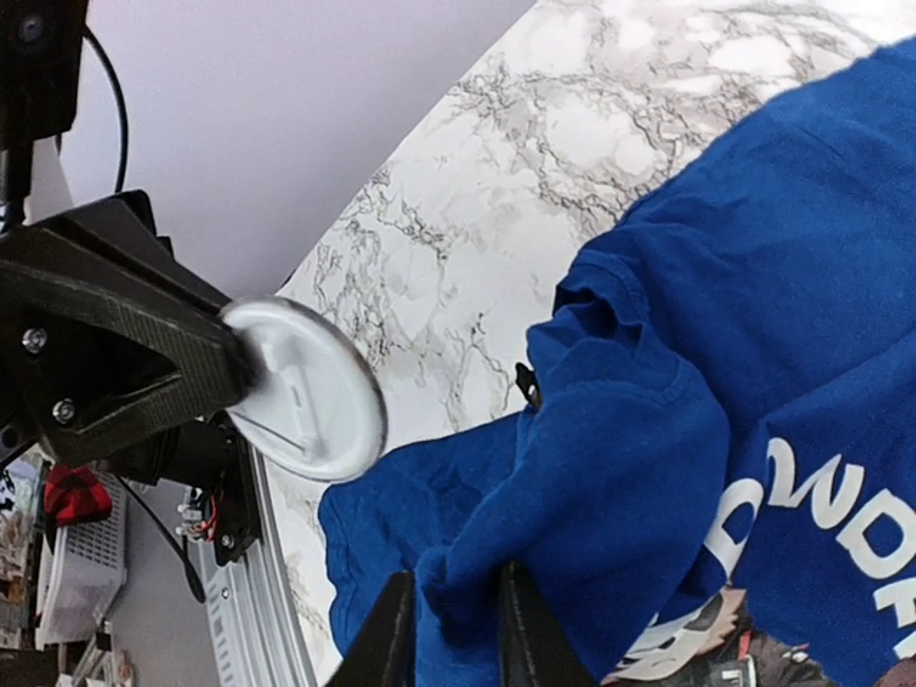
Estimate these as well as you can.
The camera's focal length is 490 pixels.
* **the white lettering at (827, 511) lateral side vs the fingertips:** Right
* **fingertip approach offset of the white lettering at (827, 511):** 2.8 cm
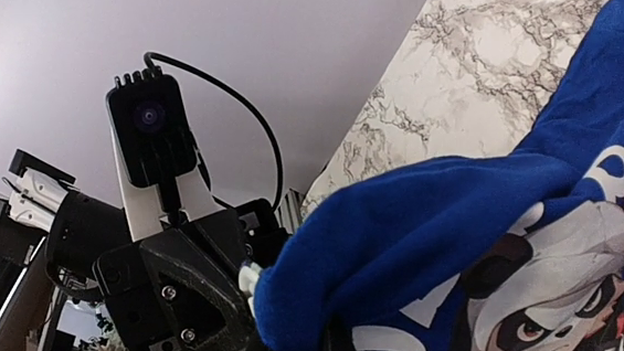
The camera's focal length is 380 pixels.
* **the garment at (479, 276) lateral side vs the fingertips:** Right
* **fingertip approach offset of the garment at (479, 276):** 1.3 cm
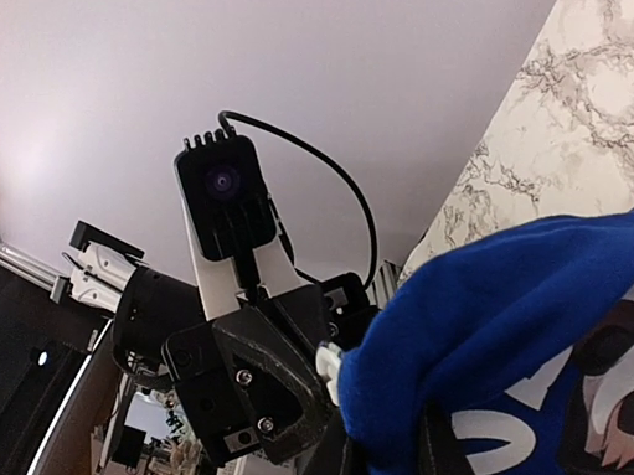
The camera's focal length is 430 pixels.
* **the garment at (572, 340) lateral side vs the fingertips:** Right
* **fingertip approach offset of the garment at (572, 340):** 0.7 cm
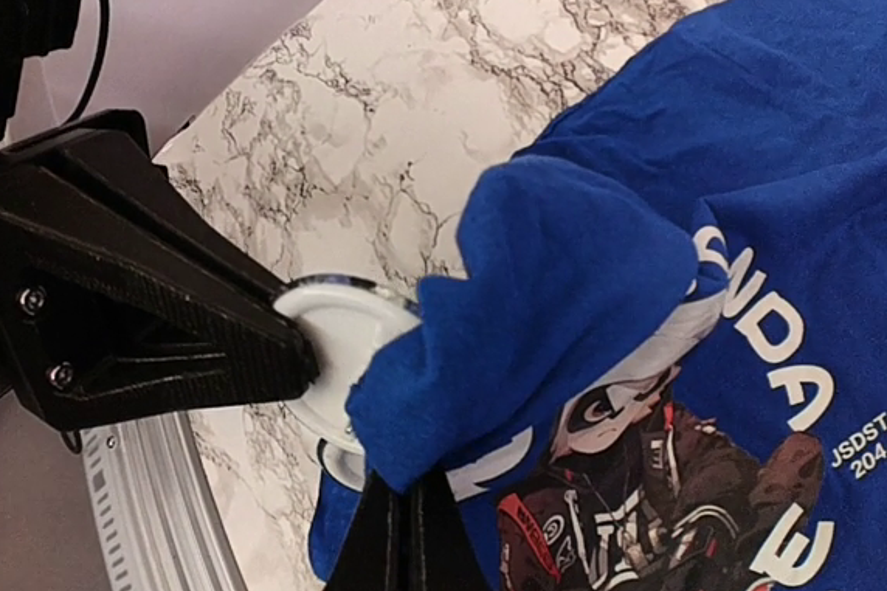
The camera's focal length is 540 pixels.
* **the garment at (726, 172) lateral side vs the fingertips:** Right
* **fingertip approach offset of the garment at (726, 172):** 14.8 cm
